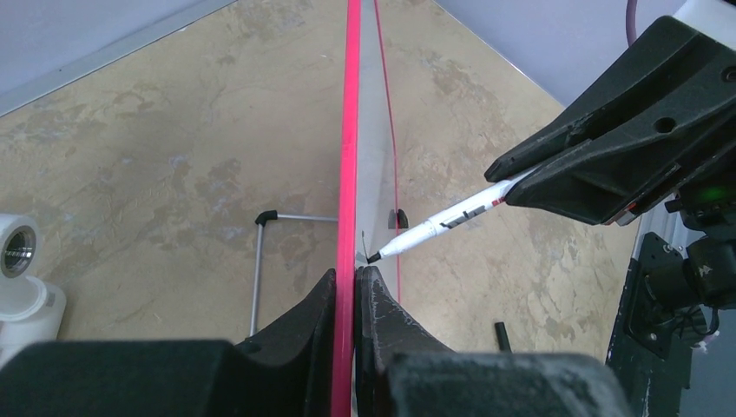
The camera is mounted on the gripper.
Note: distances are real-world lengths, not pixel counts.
Any idea how far the spot at pixel (220,20) is from the spot at pixel (329,290)? Roughly is fine. Answer: about 0.52m
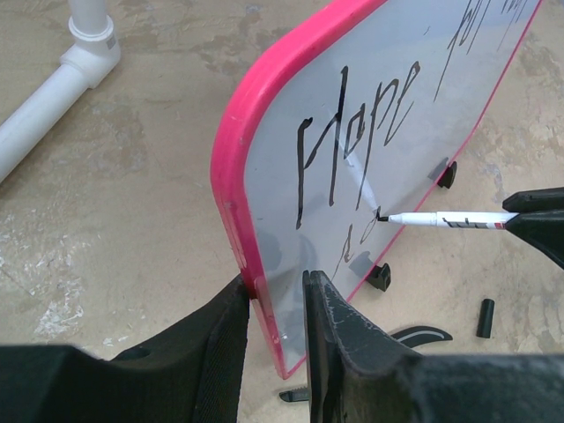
Any idea how far the spot at pixel (135,169) is from the spot at pixel (156,249)? Roughly is fine. Answer: about 0.08m
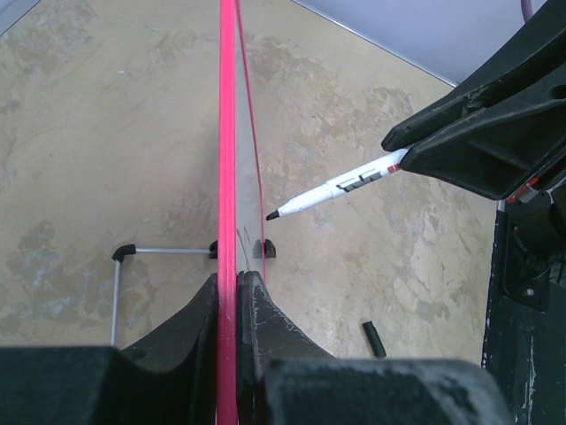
Any idea how far the spot at pixel (338,71) is from the spot at pixel (109,184)? Roughly is fine. Answer: about 0.39m
